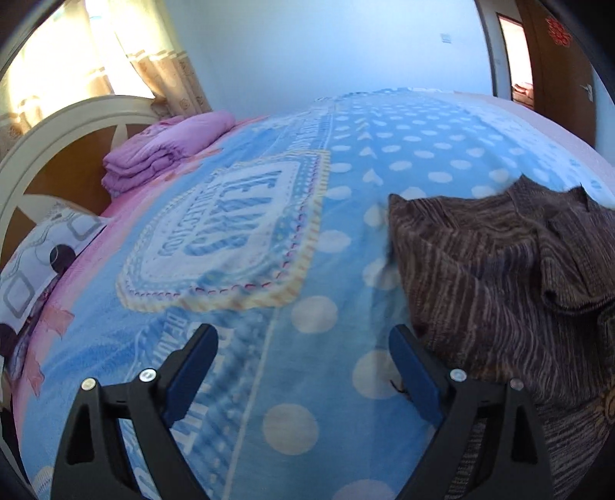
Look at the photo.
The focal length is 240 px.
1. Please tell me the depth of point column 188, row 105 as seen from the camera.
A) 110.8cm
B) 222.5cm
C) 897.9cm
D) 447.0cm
A
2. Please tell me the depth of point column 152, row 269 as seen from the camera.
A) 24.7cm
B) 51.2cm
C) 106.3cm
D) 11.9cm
A
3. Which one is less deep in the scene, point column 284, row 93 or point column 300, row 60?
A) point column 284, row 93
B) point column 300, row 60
B
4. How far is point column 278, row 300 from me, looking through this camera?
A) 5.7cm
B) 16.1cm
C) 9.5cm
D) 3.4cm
B
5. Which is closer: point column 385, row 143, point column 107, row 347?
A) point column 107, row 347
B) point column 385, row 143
A
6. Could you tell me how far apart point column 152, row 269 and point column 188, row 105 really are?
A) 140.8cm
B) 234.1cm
A
